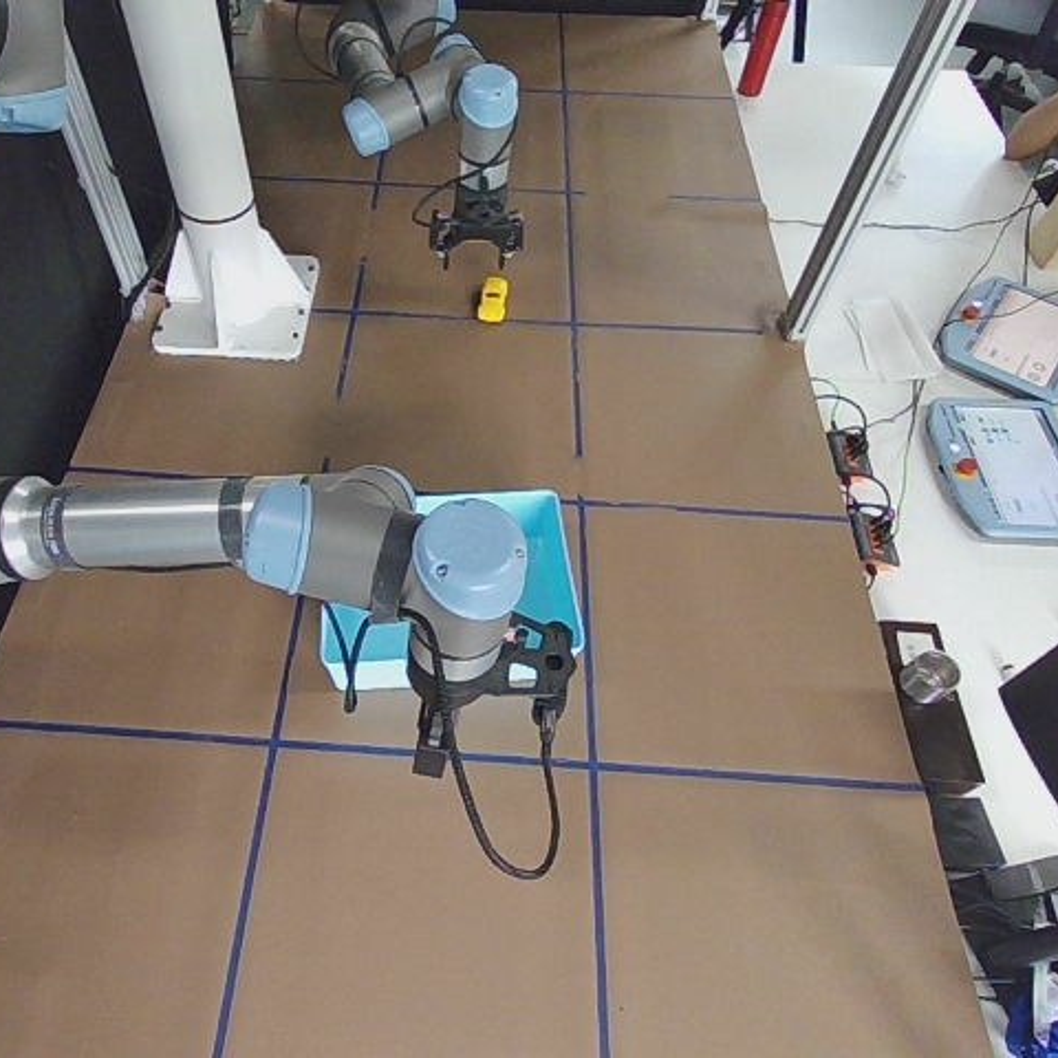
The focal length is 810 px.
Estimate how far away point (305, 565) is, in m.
0.551
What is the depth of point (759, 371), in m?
1.395
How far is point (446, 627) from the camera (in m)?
0.560
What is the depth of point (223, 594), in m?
1.145
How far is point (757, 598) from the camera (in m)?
1.147
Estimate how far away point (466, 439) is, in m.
1.310
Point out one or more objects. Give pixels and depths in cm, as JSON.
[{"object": "yellow beetle toy car", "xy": [492, 309], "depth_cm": 145.9}, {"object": "red fire extinguisher", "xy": [763, 40], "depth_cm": 201.3}, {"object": "white paper sheet", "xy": [891, 349], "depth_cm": 156.4}, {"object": "aluminium frame post", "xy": [935, 34], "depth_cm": 101.6}, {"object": "white pedestal column base", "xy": [230, 287], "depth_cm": 137.3}, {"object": "silver metal cylinder weight", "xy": [931, 675], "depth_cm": 109.1}]
